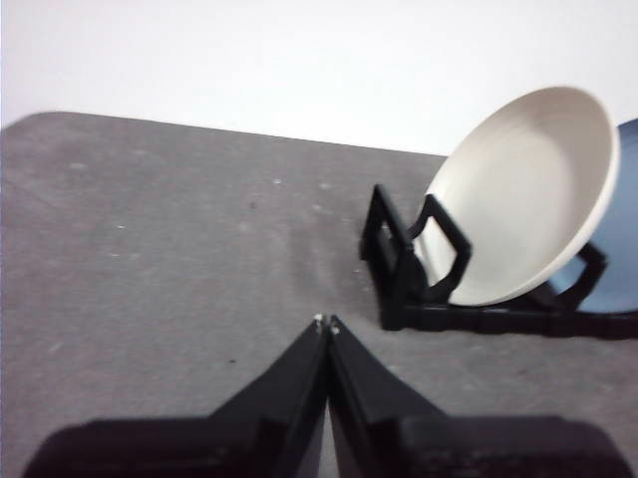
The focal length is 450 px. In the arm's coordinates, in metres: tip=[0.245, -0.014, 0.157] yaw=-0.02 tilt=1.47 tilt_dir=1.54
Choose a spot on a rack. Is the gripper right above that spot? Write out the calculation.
Rack: pixel (404, 263)
Going straight down, the gripper lands: below the picture
Offset right in the picture ~ 0.070 m
Offset up in the picture ~ 0.199 m
Picture right, in the arm's axes = (cos(yaw), sin(yaw)) = (cos(-0.02), sin(-0.02)) = (1.000, -0.020)
Picture up, in the arm's axes = (-sin(yaw), cos(yaw)) = (0.020, 1.000)
Move = offset right * picture right + offset up * picture up = 0.070 * (1.000, -0.020) + 0.199 * (0.020, 1.000) = (0.074, 0.198) m
Goal = tip + move = (0.245, -0.014) + (0.074, 0.198) = (0.319, 0.184) m
Distance to move = sqrt(0.074**2 + 0.198**2) = 0.211 m
Lined up (within 0.02 m)? 0.211 >= 0.02, so no
